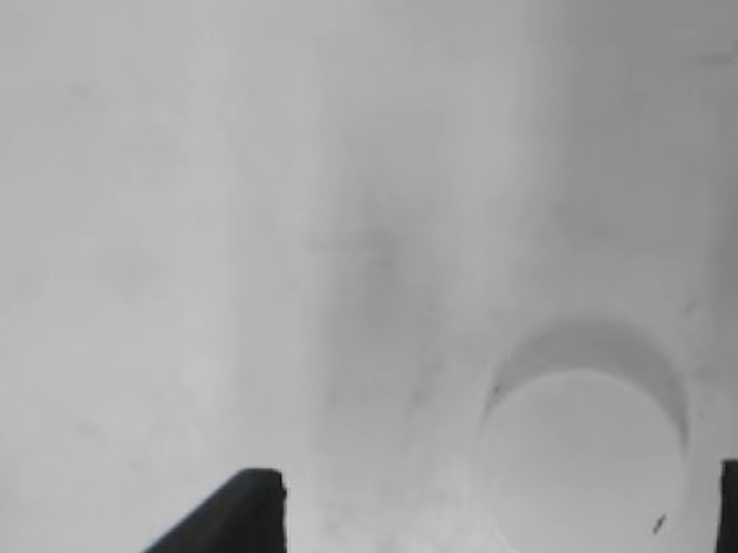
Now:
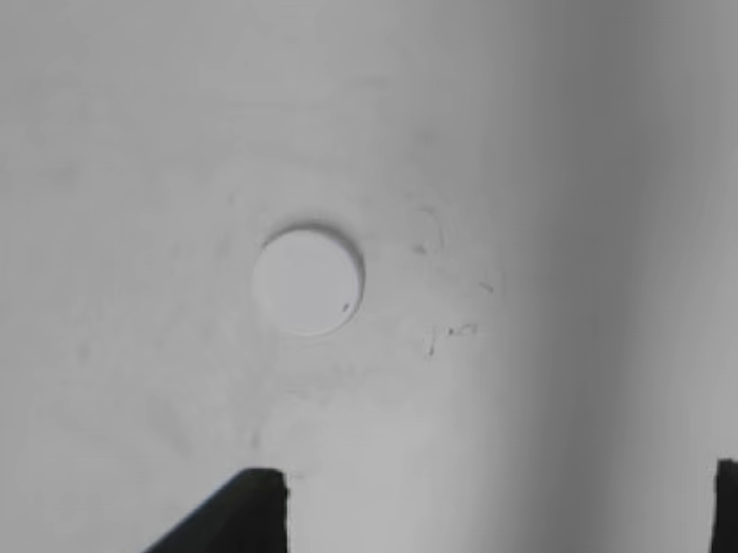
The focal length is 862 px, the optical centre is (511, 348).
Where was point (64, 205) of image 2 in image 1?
[127, 328]
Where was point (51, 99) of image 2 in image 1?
[107, 135]
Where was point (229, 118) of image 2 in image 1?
[428, 157]
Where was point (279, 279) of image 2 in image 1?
[518, 462]
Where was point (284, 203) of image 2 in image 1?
[528, 314]
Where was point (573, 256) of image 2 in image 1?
out of view
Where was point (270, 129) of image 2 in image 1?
[504, 173]
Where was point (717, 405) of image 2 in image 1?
out of view
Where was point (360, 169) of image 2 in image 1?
[678, 244]
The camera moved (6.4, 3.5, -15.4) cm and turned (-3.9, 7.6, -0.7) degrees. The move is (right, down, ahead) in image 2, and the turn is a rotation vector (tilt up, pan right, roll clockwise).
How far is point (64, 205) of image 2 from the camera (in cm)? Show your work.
In image 1: (127, 328)
Lens distortion: small
Corrected for the turn = (127, 328) rotated by (3.9, -7.6, 0.7) degrees = (-21, 260)
Shift in x = -21 - 64 = -85 px
Pixels from centre = -21 - 511 = -532 px
Depth = (focal length * move right - pixels from centre * move ahead) / shift = (862 * 6.4 - (-532) * (-15.4)) / (-85) = (5516.8 - 8192.8) / (-85) = -2676 / (-85) = 31.5 cm
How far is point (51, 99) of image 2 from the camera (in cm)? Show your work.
In image 1: (107, 135)
Lens distortion: small
Corrected for the turn = (107, 135) rotated by (3.9, -7.6, 0.7) degrees = (-50, 46)
Shift in x = -50 - 51 = -101 px
Pixels from centre = -50 - 511 = -561 px
Depth = (focal length * move right - pixels from centre * move ahead) / shift = (862 * 6.4 - (-561) * (-15.4)) / (-101) = (5516.8 - 8639.4) / (-101) = -3122.6 / (-101) = 30.9 cm
